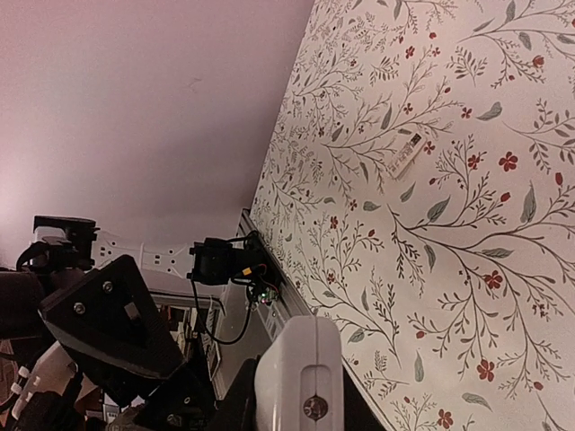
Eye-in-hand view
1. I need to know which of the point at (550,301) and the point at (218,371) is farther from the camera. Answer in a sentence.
The farther one is the point at (218,371).
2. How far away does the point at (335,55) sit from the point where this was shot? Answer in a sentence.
Its depth is about 0.487 m.
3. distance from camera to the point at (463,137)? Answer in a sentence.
It's about 0.247 m away.
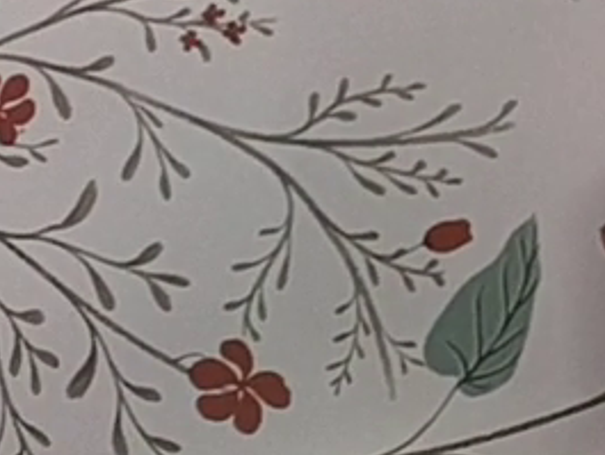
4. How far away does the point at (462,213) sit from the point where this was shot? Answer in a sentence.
Its depth is about 0.136 m.
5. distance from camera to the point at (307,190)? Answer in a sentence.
It's about 0.142 m away.
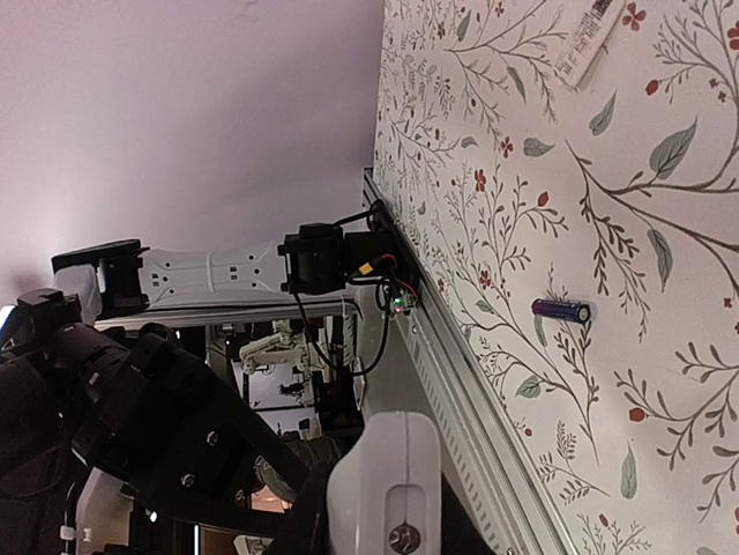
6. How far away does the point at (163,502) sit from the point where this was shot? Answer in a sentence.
Its depth is about 0.121 m.
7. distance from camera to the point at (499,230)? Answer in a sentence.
It's about 0.273 m away.
